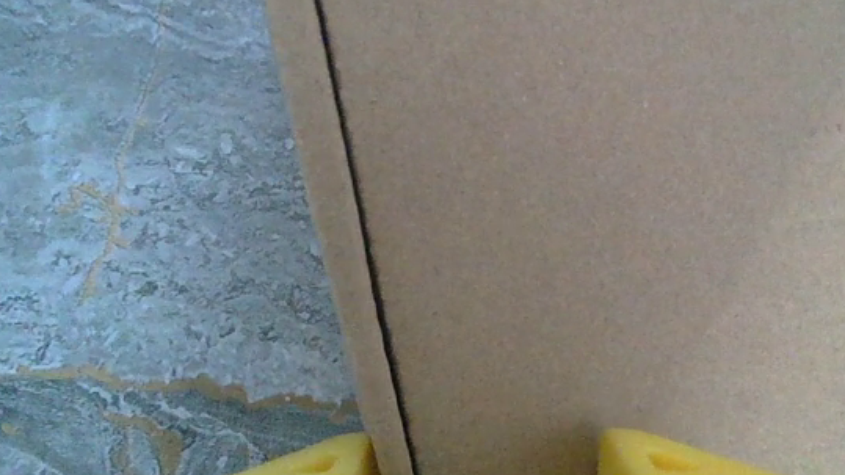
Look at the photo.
Vertical direction from the gripper's centerline to the box @ x=637, y=181 in wrist view:
Up
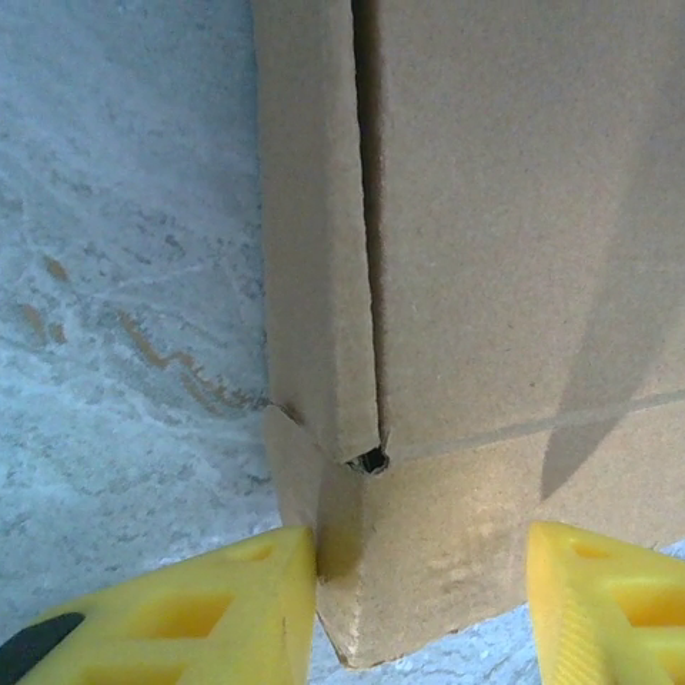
Vertical direction from the gripper's centerline to the box @ x=564, y=229 in wrist view:
Up
